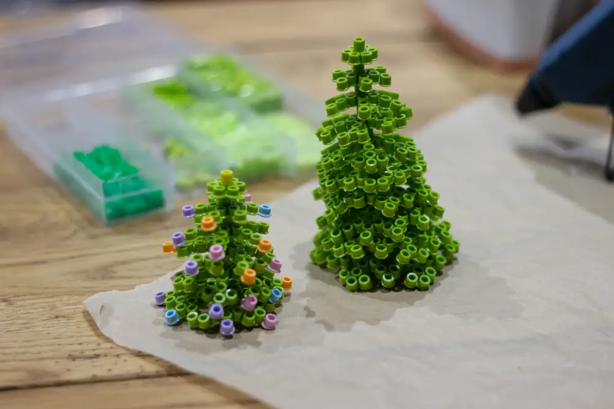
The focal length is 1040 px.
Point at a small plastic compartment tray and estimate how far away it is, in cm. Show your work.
Location: (260, 100)
Edge pixels: (194, 56), (322, 146)
Apparent size = √((322 - 194)² + (146 - 56)²) = 156 px
Real size ≈ 7.6 cm
Distance = focal length · real size / apparent size = 1040 · 7.6 / 156 = 50.7 cm
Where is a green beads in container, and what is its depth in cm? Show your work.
Location: (108, 184)
Edge pixels: (58, 160), (164, 207)
Apparent size = √((164 - 58)² + (207 - 160)²) = 116 px
Real size ≈ 4.8 cm
Distance = focal length · real size / apparent size = 1040 · 4.8 / 116 = 43.0 cm
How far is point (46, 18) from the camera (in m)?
0.621
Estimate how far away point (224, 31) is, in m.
0.613
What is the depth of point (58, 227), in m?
0.424
